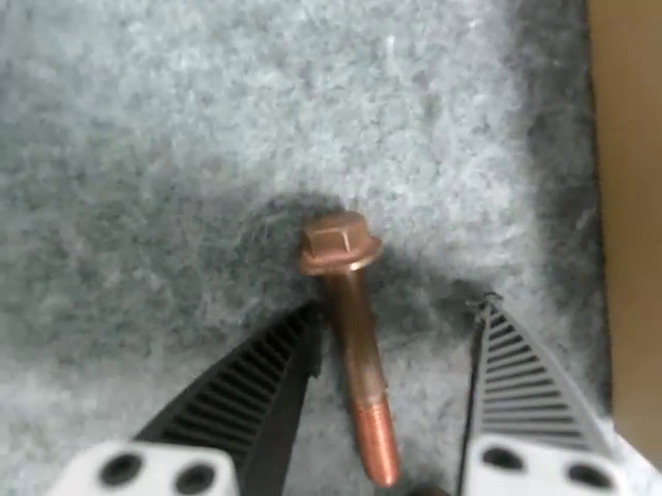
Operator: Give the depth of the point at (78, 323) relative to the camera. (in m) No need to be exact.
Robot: Its depth is about 0.13 metres.
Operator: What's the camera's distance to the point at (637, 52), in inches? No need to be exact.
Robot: Approximately 4 inches.
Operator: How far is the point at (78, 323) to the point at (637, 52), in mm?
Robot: Looks like 156 millimetres.
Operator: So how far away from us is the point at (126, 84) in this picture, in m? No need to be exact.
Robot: Somewhere near 0.12 metres.
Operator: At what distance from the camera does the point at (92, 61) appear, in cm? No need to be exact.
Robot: Roughly 11 centimetres.
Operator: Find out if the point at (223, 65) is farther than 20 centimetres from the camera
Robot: No
